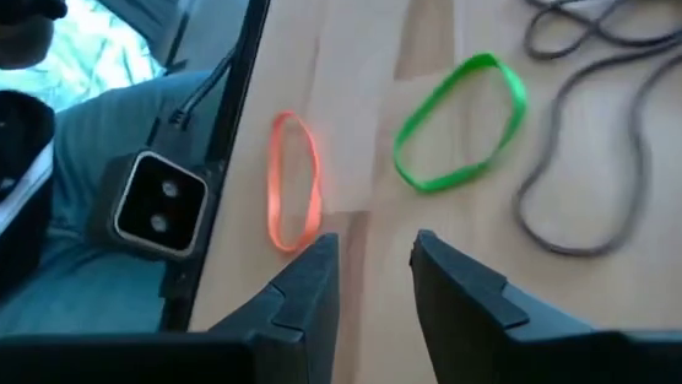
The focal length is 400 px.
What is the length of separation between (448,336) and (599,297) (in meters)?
0.078

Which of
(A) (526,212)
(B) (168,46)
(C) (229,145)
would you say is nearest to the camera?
(A) (526,212)

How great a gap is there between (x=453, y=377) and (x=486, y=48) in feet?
0.506

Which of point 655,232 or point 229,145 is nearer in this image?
point 655,232

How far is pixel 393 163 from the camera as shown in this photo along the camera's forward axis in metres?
0.182

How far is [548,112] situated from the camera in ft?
0.515

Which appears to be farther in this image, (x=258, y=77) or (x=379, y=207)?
(x=258, y=77)

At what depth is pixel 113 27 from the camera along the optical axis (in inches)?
68.40

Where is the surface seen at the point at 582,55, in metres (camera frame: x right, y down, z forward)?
(0.098, -0.056, 0.160)

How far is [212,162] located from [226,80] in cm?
6.6

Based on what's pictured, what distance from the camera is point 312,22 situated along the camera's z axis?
253 millimetres

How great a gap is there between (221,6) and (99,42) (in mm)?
552

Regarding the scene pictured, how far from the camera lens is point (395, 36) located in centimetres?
21.3

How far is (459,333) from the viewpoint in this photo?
0.073 meters

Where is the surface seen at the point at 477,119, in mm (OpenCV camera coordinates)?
(59, -31, 170)

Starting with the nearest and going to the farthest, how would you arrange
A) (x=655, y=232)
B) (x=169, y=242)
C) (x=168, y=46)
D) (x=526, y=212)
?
(x=655, y=232) < (x=526, y=212) < (x=169, y=242) < (x=168, y=46)

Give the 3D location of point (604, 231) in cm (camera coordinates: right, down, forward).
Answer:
(8.8, 1.3, 13.3)

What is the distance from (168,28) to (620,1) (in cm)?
217.7

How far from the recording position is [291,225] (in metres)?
0.196

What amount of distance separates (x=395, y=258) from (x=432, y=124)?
0.206 ft

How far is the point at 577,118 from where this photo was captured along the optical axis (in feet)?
0.495

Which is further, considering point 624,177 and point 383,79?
point 383,79

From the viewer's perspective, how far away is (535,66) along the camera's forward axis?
0.550 feet
